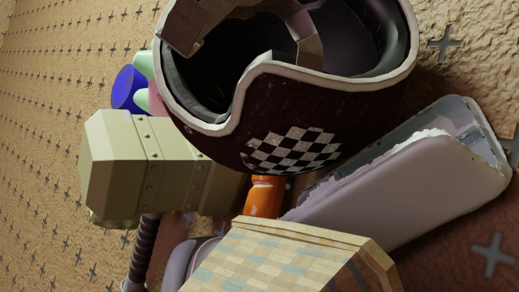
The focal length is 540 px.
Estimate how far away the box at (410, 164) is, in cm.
46.7
